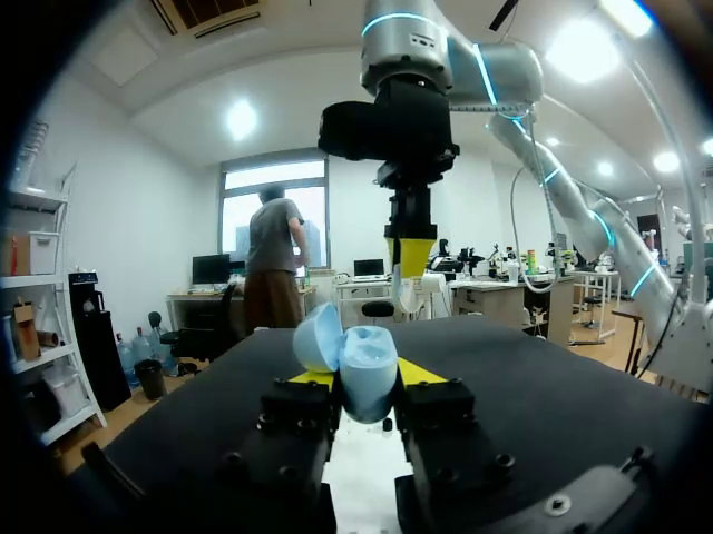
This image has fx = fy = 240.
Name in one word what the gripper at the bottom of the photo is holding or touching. Cup
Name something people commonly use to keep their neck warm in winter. A scarf
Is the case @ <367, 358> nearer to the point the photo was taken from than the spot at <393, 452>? Yes.
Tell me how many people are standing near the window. There is one person standing near the window.
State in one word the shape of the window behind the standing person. Rectangular
